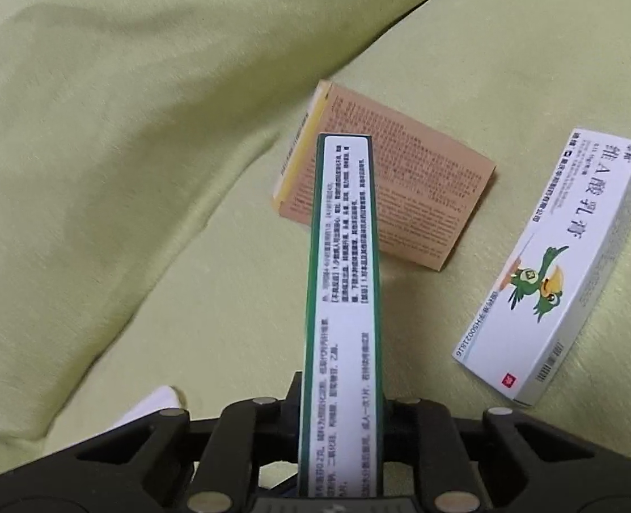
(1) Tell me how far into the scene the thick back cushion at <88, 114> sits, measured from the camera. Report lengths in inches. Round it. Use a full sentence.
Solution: The thick back cushion at <88, 114> appears at a camera distance of 17 inches.
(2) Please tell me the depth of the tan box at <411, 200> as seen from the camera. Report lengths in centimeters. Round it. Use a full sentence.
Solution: In camera coordinates, the tan box at <411, 200> has a depth of 20 centimeters.
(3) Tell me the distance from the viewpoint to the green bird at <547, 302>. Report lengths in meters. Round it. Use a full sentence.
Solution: The green bird at <547, 302> appears at a camera distance of 0.13 meters.
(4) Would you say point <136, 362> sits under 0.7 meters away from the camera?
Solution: yes
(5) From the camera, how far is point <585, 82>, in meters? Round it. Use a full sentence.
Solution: The range from the camera to point <585, 82> is 0.19 meters.
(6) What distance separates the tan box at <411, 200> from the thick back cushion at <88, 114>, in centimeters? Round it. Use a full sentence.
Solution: From the tan box at <411, 200> to the thick back cushion at <88, 114> it is 41 centimeters.
